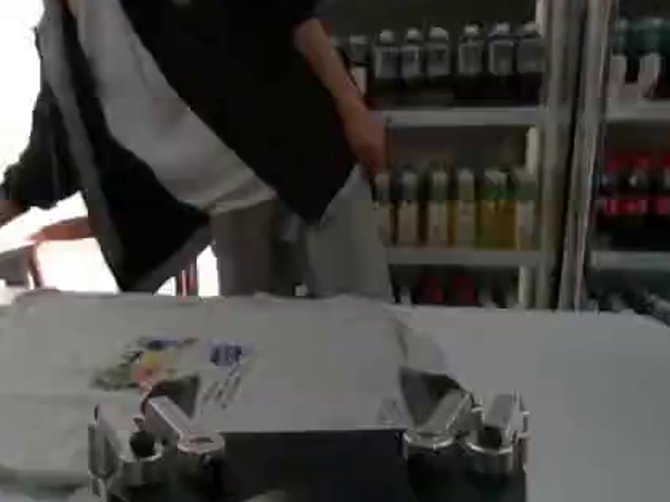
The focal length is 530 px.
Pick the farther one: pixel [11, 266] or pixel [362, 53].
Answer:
pixel [362, 53]
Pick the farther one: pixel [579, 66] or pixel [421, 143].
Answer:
pixel [421, 143]
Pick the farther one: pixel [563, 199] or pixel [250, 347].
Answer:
pixel [563, 199]
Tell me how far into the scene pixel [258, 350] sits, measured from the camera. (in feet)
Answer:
1.8 ft
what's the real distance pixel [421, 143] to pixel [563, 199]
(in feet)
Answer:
1.7 ft
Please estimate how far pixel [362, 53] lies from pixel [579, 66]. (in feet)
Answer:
1.7 ft
